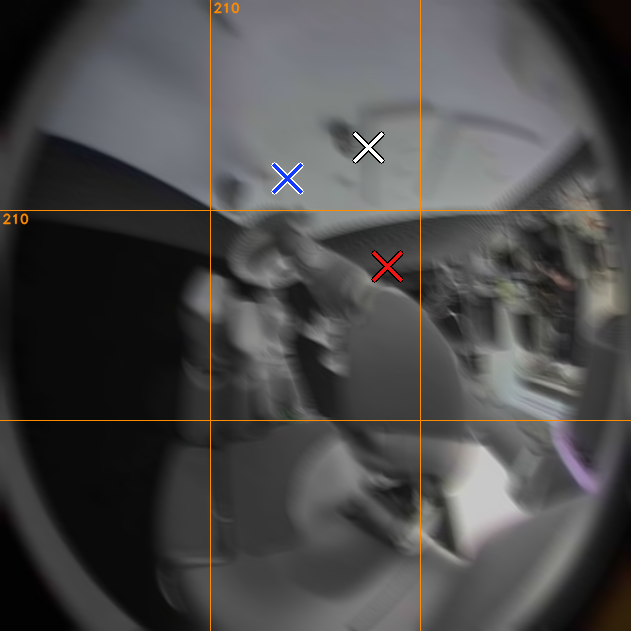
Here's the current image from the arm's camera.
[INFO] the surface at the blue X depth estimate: 14.5 cm.
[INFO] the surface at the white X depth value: 11.1 cm.
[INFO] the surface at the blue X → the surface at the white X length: 7.5 cm.
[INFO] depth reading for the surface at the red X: 54.7 cm.
